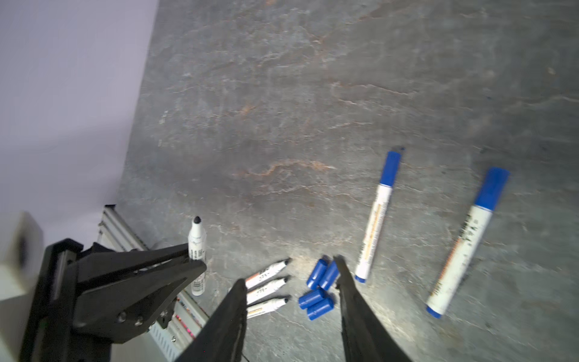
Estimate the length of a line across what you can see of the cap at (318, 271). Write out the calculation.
Real size ~ 3.7 cm
Endpoints: (309, 288), (324, 260)
Apparent size = sqrt((324 - 309)**2 + (288 - 260)**2) = 32 px
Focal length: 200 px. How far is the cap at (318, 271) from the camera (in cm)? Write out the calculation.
Depth = focal length * real size / apparent size = 200 * 3.7 / 32 = 23.1 cm
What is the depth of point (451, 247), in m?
0.194
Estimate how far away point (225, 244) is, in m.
0.348
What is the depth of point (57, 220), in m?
0.536
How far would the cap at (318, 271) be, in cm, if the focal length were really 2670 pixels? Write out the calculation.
Depth = focal length * real size / apparent size = 2670 * 3.7 / 32 = 308.7 cm
